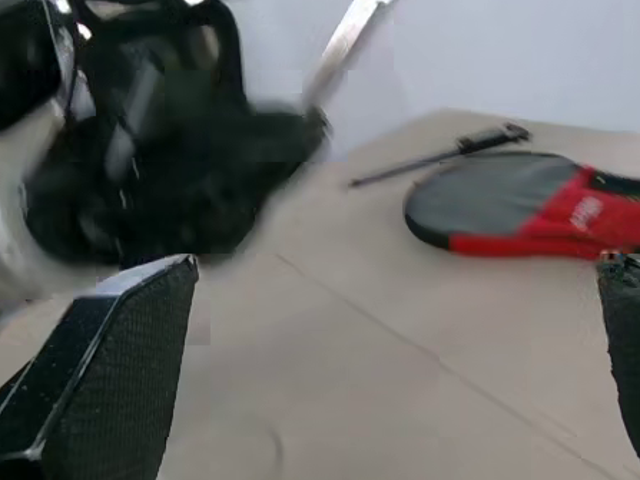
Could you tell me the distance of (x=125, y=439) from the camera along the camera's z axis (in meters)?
0.072

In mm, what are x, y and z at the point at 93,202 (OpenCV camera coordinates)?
(-76, -13, 194)

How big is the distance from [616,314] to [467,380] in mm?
280

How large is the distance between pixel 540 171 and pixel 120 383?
0.543 m

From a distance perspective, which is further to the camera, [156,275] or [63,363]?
[156,275]

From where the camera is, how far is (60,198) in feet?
0.640

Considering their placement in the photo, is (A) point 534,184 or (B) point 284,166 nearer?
(B) point 284,166

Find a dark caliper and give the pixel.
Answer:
(441, 156)

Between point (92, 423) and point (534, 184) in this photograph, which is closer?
point (92, 423)

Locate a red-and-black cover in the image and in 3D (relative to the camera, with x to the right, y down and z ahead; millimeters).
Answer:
(550, 209), at (198, -26, 477)

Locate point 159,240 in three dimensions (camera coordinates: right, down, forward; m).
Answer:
(-0.054, 0.000, 0.194)

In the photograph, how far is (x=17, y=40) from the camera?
0.189 meters

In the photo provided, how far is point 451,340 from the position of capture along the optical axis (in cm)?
39.4

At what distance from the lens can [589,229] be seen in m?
0.434

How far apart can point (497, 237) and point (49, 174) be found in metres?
0.362

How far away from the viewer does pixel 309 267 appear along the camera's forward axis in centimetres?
54.5

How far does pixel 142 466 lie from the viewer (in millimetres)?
76

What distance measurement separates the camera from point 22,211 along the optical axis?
0.202 m

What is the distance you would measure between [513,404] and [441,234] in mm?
202
